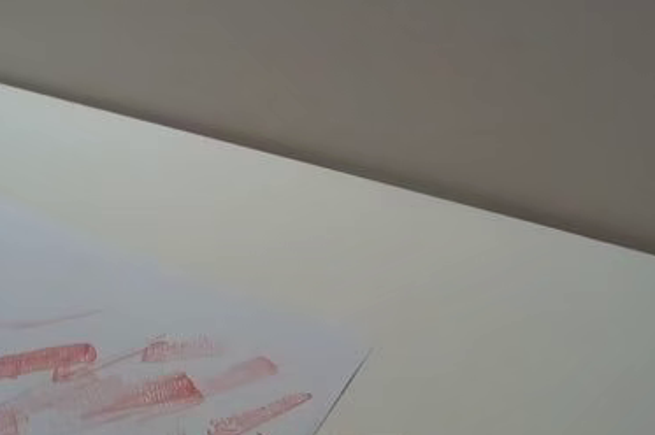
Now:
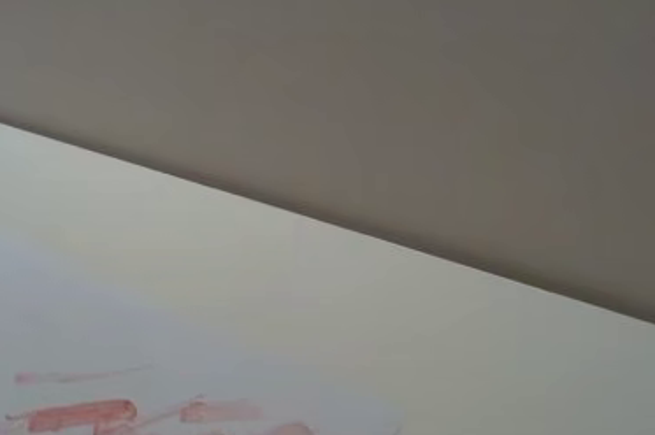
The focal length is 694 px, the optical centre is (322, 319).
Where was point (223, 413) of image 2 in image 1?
[186, 351]
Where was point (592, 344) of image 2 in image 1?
[562, 265]
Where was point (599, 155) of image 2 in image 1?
[563, 67]
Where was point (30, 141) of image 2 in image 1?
out of view
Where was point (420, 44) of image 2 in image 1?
out of view
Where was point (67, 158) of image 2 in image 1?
[19, 104]
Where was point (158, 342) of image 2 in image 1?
[118, 285]
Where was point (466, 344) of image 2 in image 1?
[433, 271]
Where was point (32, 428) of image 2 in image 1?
out of view
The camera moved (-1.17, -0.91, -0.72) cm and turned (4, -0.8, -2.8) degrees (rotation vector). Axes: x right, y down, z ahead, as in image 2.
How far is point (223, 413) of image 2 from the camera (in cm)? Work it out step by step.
In image 1: (186, 351)
Lens distortion: small
With the camera's turn undone = (186, 351) rotated by (-4, 0.8, 2.8) degrees = (193, 393)
Parallax in x = 193 - 223 = -30 px
Pixels from centre = 193 - 322 = -129 px
Depth = (focal length * move right - pixels from centre * move ahead) / parallax = (694 * (-1.17) - (-129) * (-0.72)) / (-30) = (-811.98 - 92.88) / (-30) = -904.86 / (-30) = 30.2 cm
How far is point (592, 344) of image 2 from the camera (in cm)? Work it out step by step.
In image 1: (562, 265)
Lens distortion: small
With the camera's turn undone = (562, 265) rotated by (-4, 0.8, 2.8) degrees = (573, 325)
Parallax in x = 573 - 592 = -19 px
Pixels from centre = 573 - 322 = 251 px
Depth = (focal length * move right - pixels from centre * move ahead) / parallax = (694 * (-1.17) - 251 * (-0.72)) / (-19) = (-811.98 - (-180.72)) / (-19) = -631.26 / (-19) = 33.2 cm
